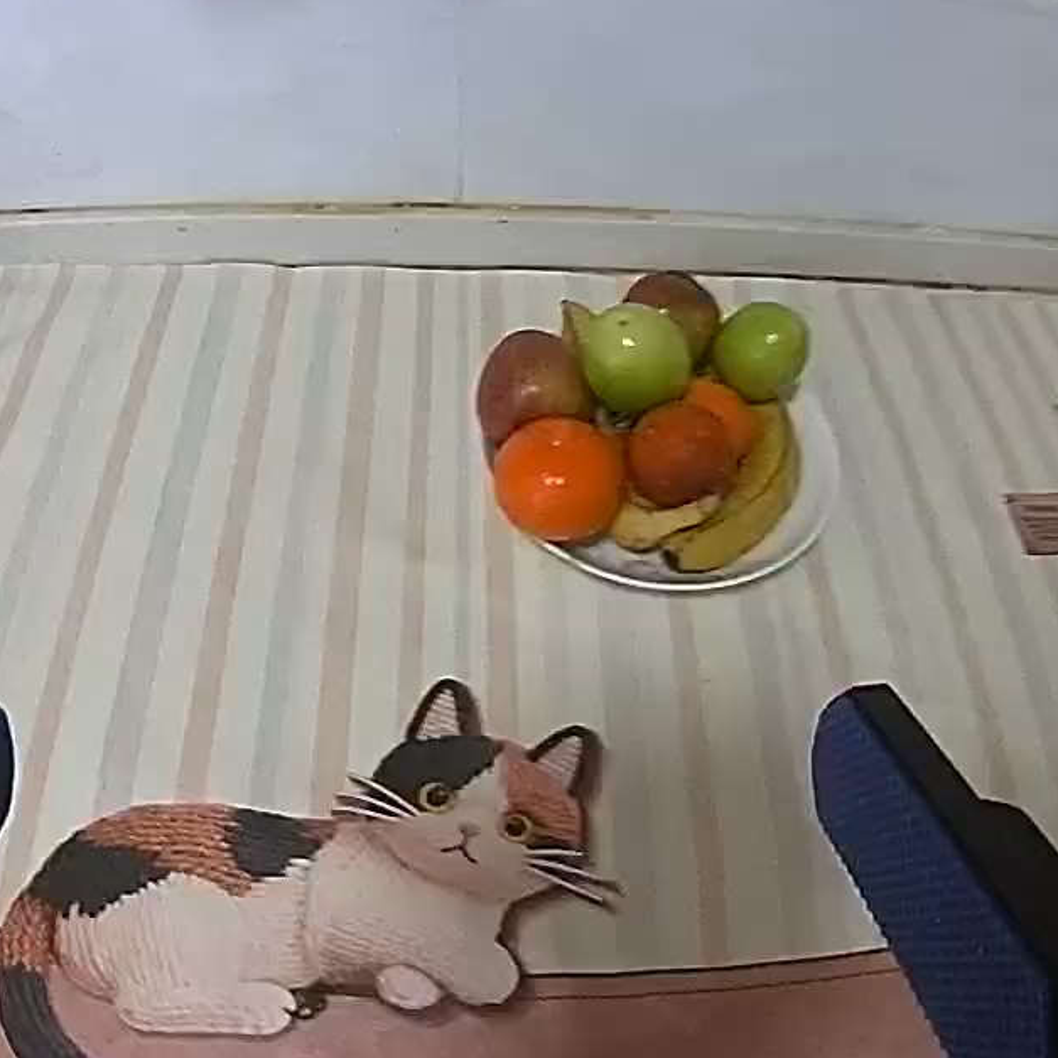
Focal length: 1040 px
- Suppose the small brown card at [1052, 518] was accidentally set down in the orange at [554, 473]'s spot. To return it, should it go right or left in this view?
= right
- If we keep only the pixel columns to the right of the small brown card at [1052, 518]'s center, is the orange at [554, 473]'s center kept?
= no
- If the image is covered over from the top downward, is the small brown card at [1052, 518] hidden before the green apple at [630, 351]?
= no
